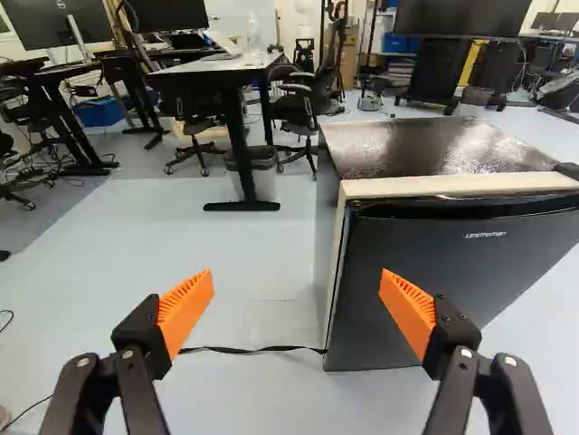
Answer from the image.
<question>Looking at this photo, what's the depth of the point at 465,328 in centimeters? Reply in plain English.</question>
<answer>Looking through the camera, the point at 465,328 is about 11.2 cm away.</answer>
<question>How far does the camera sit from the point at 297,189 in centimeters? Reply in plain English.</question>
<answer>Looking through the camera, the point at 297,189 is about 175.7 cm away.</answer>
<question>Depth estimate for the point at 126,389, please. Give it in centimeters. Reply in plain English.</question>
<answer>From the lens, the point at 126,389 is about 8.7 cm away.</answer>
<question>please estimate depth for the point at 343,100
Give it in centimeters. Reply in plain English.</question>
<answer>The picture puts the point at 343,100 at a depth of 387.3 cm.</answer>
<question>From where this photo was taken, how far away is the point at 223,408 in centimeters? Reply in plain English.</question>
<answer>The picture puts the point at 223,408 at a depth of 74.6 cm.</answer>
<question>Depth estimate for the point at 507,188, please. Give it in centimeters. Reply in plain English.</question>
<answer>The point at 507,188 is at a depth of 34.7 cm.</answer>
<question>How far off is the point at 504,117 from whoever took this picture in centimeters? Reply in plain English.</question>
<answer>The distance between the lens and the point at 504,117 is 311.4 cm.</answer>
